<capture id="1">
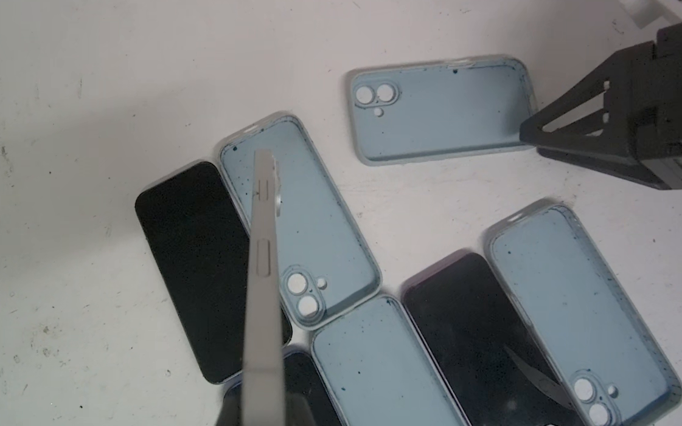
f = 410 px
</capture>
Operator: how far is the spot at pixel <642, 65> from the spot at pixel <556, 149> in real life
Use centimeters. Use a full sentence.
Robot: The distance of the spot at pixel <556, 149> from the spot at pixel <642, 65> is about 6.6 centimeters.
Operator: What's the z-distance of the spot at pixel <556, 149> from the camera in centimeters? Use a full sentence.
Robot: The distance between the lens and the spot at pixel <556, 149> is 32.3 centimeters.
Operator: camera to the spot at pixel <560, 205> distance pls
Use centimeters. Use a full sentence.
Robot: From the viewpoint of this photo, the spot at pixel <560, 205> is 35.9 centimeters away.
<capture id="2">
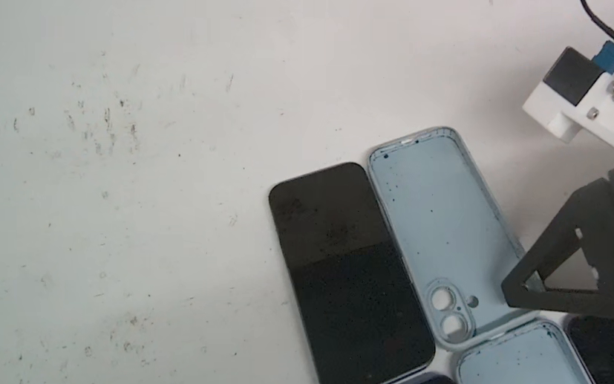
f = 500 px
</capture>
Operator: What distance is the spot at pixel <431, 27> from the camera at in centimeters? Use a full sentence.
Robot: Looking through the camera, the spot at pixel <431, 27> is about 44.0 centimeters away.
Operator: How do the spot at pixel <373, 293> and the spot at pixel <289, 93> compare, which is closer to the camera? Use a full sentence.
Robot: Weighing the spot at pixel <373, 293> against the spot at pixel <289, 93> for camera distance, the nearer is the spot at pixel <373, 293>.
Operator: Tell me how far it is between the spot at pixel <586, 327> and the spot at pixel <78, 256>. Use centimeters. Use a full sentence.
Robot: From the spot at pixel <586, 327> to the spot at pixel <78, 256> it is 33.0 centimeters.
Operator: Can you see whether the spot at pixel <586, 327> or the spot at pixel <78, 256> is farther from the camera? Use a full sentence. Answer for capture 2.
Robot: Looking at the spot at pixel <586, 327> and the spot at pixel <78, 256>, the one further back is the spot at pixel <78, 256>.
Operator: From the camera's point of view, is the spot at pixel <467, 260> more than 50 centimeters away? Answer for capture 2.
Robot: no
